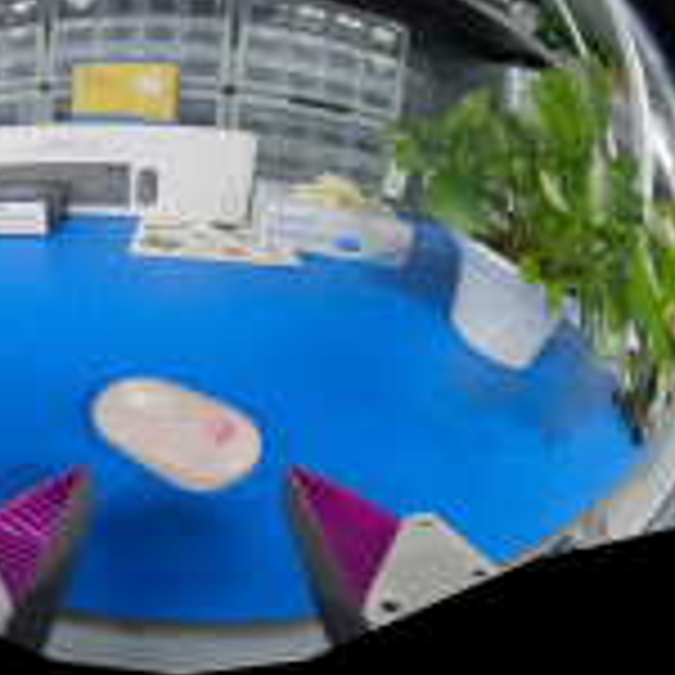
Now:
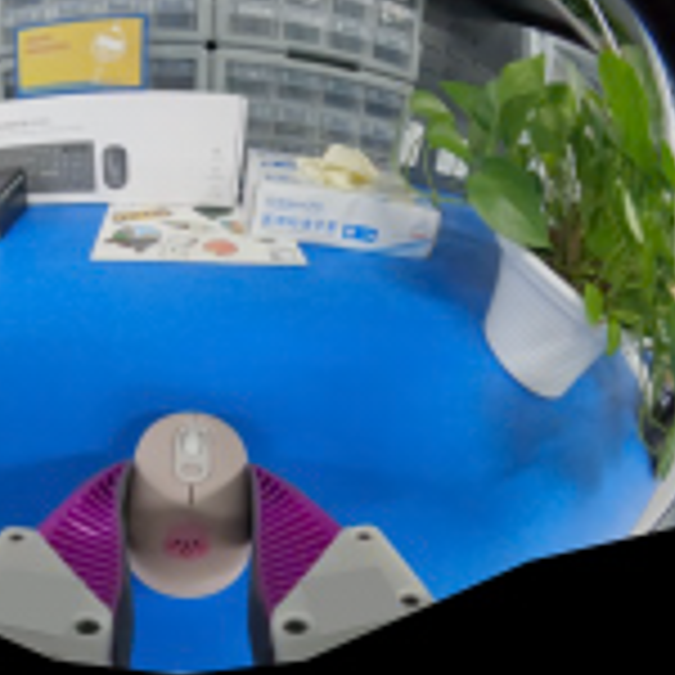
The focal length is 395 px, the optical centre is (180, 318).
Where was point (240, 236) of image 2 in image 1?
[248, 245]
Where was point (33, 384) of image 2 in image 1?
[91, 329]
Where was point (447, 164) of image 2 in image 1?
hidden
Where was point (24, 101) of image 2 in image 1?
[73, 125]
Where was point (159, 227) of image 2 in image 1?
[183, 236]
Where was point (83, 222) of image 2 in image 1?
[118, 231]
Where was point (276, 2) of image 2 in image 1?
[283, 55]
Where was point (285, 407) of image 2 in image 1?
[285, 351]
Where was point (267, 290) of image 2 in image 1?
[270, 281]
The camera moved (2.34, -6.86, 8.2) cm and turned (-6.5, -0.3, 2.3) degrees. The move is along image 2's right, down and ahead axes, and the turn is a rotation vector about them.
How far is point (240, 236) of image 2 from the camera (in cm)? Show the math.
Same point in image 1: (248, 245)
Lens distortion: small
Without the rotation = (248, 245) rotated by (6.5, 0.3, -2.3) degrees = (248, 195)
Shift in y = 195 - 236 = -41 px
Pixels from centre = 195 - 318 = -123 px
Depth = (focal length * move down - pixels from centre * move ahead) / shift = (395 * (-6.86) - (-123) * 8.2) / (-41) = (-2709.7 - (-1008.6)) / (-41) = -1701.1 / (-41) = 41.5 cm
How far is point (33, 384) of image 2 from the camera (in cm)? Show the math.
Same point in image 1: (91, 329)
Lens distortion: too large to triangulate
Depth ~ 24.7 cm
